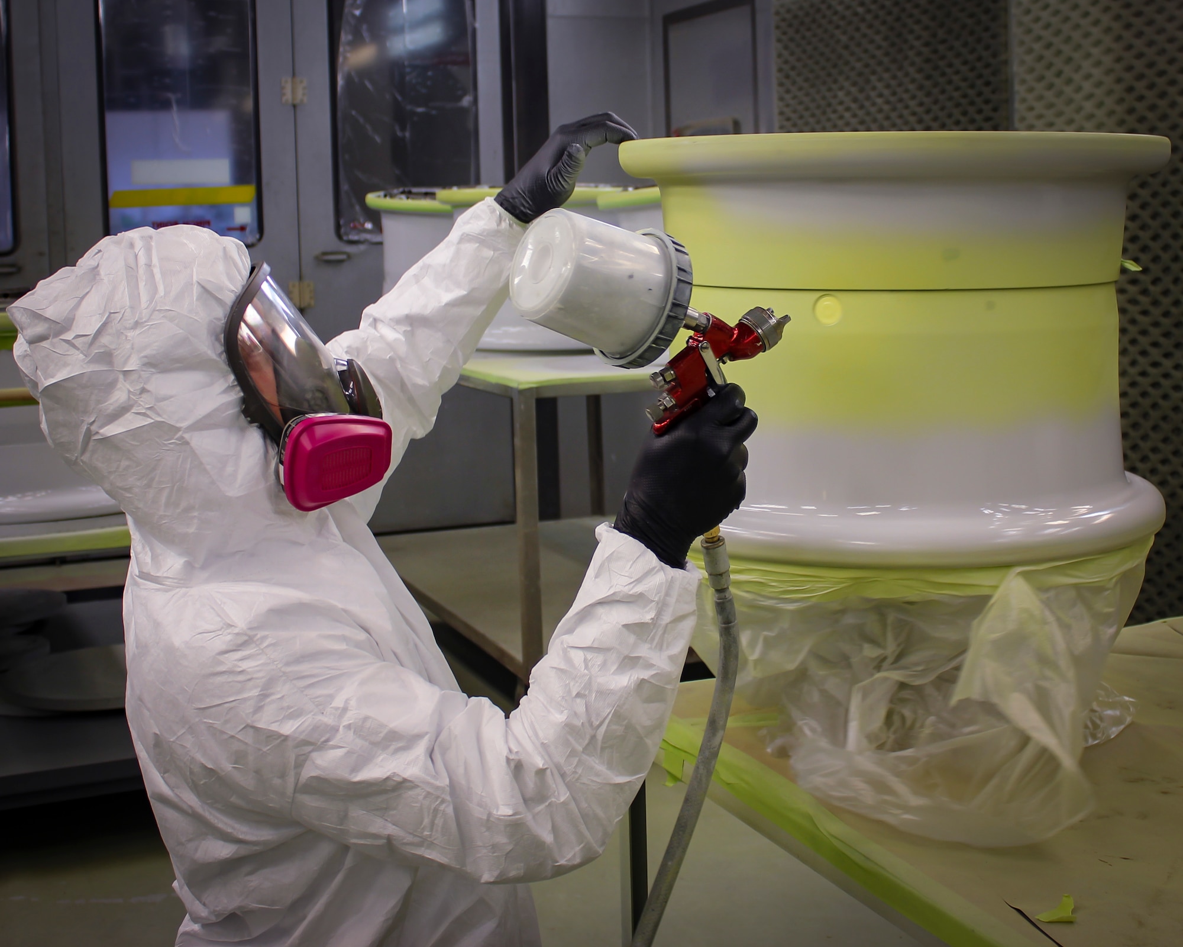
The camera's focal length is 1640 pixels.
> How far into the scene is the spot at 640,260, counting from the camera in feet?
roughly 4.8ft
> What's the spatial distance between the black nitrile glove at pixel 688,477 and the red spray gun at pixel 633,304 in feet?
roughly 0.6ft
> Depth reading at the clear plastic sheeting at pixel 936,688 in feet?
roughly 5.9ft
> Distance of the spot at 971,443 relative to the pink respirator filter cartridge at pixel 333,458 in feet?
roughly 2.1ft
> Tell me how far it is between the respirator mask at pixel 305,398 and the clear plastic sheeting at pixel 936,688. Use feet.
roughly 2.5ft
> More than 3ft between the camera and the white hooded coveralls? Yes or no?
yes
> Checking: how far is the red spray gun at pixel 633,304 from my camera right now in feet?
roughly 4.8ft
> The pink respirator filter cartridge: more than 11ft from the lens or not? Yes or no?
no
